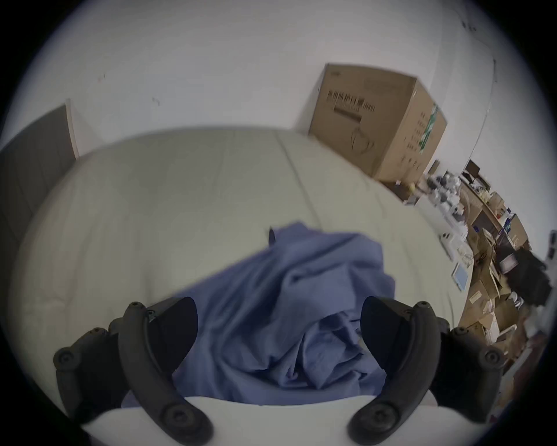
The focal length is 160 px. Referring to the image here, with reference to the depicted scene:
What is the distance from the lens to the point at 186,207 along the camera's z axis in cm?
29.4

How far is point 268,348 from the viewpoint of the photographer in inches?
5.87

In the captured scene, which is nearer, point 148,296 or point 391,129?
point 148,296

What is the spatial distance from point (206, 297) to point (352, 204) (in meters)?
0.41

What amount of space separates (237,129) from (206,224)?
26.61 inches

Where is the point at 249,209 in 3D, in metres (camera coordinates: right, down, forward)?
(-0.058, -0.029, 0.327)

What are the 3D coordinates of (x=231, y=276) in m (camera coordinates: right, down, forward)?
(-0.065, 0.072, 0.213)

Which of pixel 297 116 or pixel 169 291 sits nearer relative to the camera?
pixel 169 291

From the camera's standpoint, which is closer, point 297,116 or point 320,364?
point 320,364

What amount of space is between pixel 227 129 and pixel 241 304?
0.83 meters

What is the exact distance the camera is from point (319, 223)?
33.9 cm

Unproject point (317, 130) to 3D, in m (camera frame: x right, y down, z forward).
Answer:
(0.242, -0.588, 0.915)

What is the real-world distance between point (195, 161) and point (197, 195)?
0.586 feet

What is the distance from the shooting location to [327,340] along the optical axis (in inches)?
6.63

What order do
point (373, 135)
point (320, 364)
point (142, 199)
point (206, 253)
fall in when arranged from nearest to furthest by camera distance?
point (320, 364)
point (206, 253)
point (142, 199)
point (373, 135)

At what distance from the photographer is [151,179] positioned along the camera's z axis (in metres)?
0.34

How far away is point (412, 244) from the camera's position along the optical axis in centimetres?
36.9

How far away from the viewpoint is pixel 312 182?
0.46 meters

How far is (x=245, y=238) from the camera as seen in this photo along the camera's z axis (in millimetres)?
274

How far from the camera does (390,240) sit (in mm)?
354

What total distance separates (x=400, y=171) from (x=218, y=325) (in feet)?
3.00

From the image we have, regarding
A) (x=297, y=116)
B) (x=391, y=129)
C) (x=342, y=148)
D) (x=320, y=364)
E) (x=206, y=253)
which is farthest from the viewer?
(x=297, y=116)

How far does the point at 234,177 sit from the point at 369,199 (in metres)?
0.42
